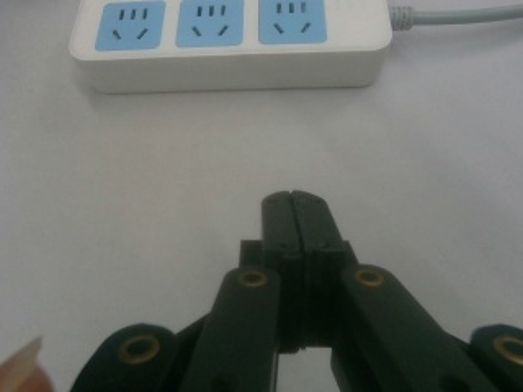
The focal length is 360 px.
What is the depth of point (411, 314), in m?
0.06
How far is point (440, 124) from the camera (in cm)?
19.0
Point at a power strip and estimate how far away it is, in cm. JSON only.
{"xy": [172, 44], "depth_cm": 17.9}
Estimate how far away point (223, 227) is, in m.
0.17
